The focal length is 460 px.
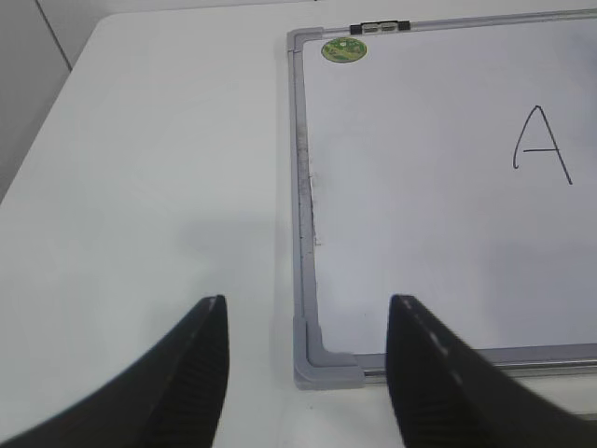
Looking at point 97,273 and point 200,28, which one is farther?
point 200,28

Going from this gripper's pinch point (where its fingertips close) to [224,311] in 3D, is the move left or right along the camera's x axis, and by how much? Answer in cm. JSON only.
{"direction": "left", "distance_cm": 2.1}

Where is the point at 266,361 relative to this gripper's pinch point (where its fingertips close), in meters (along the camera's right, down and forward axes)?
(-0.026, 0.074, 0.209)

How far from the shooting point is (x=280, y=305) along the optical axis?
357 millimetres

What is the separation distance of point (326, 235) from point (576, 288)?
0.192 metres

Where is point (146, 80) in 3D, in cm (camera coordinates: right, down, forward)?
(-18.6, -15.7, 56.7)

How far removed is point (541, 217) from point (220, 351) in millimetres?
356

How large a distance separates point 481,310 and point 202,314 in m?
0.285

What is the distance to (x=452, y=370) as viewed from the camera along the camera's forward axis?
0.082 m

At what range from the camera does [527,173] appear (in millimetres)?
419

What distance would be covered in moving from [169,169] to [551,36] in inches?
18.64

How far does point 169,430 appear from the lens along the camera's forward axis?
0.074 m

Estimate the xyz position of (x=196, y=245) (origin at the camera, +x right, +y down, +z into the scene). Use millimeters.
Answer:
(-89, 32, 400)

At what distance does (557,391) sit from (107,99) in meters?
0.527

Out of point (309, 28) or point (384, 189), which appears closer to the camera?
point (384, 189)

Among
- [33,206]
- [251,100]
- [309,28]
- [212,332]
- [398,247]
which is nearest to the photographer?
[212,332]

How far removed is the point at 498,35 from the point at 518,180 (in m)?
0.243

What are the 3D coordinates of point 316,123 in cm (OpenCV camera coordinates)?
(1.9, -9.0, 48.5)

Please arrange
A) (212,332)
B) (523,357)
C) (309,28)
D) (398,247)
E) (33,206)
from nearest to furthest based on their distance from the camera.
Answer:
(212,332), (523,357), (398,247), (33,206), (309,28)

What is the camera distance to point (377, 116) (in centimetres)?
48.5

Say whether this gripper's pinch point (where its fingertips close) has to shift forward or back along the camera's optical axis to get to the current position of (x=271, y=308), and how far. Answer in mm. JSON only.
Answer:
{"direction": "forward", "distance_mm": 236}

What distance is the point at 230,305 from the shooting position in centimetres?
36.0

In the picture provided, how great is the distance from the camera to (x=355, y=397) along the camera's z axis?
309 millimetres

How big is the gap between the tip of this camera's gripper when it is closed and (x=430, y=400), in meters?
0.040

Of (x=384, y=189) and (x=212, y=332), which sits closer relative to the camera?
(x=212, y=332)

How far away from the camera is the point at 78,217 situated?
1.412 ft

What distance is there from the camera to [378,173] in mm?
432
